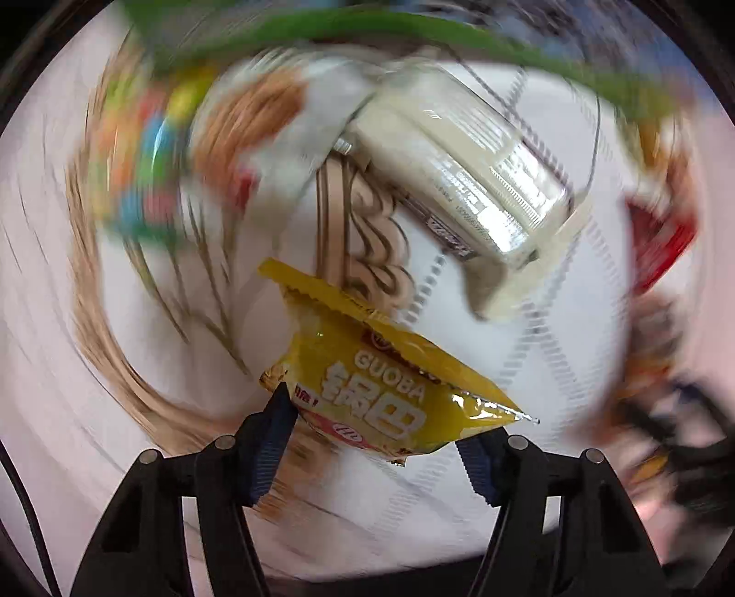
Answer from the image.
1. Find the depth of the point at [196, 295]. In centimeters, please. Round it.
11 centimeters.
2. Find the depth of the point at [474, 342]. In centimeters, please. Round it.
11 centimeters.
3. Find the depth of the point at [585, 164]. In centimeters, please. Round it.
9 centimeters.
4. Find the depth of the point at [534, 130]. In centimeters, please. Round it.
9 centimeters.
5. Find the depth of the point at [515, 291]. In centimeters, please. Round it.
10 centimeters.
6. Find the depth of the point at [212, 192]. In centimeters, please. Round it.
10 centimeters.
